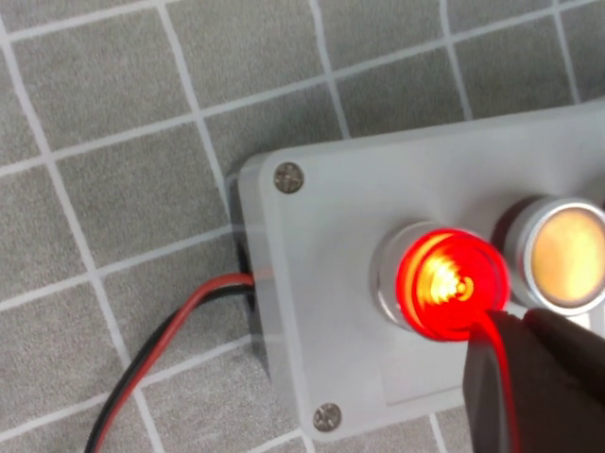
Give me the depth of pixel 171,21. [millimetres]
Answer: 181 mm.
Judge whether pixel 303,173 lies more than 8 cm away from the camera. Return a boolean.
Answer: True
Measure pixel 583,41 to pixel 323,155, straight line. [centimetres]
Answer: 14.4 cm.
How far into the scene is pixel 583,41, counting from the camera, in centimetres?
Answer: 21.4 cm.
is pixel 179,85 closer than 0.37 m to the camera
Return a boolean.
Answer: True
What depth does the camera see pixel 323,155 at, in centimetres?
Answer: 12.7 cm.
